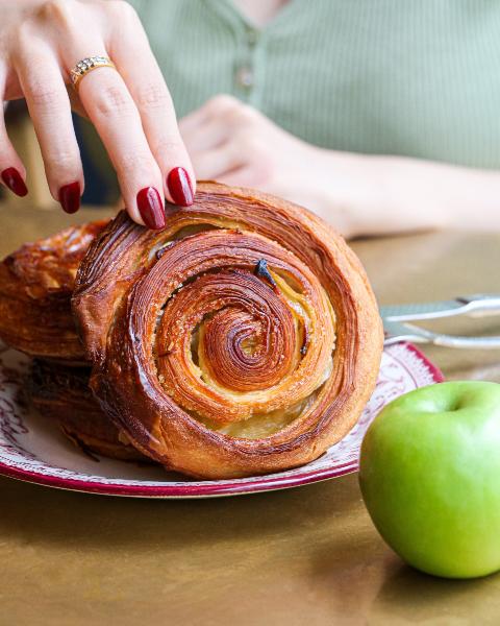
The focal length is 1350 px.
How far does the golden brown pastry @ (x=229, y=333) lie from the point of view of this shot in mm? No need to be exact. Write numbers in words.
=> five hundred one millimetres
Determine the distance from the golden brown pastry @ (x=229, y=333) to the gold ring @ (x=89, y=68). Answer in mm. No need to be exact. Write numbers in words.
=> one hundred forty millimetres
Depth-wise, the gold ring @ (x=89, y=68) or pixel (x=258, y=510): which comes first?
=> pixel (x=258, y=510)
